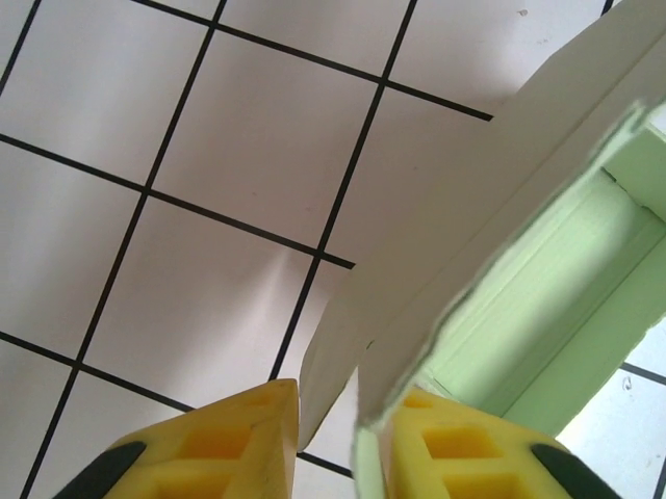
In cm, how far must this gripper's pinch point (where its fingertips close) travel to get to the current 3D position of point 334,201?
13.9

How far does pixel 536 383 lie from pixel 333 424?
0.106 m

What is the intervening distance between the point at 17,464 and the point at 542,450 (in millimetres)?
261

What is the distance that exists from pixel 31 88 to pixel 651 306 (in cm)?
34.4

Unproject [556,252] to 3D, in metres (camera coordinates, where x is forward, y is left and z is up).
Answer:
(0.213, -0.117, 0.000)

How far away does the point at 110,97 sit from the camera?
226mm

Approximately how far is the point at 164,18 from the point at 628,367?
311 mm

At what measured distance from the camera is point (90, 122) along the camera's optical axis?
22.6 centimetres

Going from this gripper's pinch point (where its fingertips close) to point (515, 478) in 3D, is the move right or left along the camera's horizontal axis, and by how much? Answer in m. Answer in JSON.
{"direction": "right", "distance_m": 0.025}

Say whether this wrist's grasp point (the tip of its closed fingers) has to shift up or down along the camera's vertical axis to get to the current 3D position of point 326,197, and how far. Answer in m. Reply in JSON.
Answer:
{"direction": "up", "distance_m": 0.063}

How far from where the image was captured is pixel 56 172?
0.735 feet

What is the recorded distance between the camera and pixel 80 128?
225mm

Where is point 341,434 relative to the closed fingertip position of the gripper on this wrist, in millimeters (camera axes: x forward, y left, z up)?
(116, -4, -59)

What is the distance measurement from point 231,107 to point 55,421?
192 mm

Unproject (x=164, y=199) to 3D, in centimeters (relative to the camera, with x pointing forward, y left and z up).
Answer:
(22.1, 9.0, 2.9)

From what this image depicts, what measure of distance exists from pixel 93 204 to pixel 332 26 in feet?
0.536

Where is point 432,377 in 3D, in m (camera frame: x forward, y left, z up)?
(0.211, -0.052, -0.065)

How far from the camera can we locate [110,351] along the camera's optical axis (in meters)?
0.216

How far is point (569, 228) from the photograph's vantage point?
214 millimetres

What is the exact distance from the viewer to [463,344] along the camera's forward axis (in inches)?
8.30

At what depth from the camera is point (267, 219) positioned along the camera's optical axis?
21.9 centimetres

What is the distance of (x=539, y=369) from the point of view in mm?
209
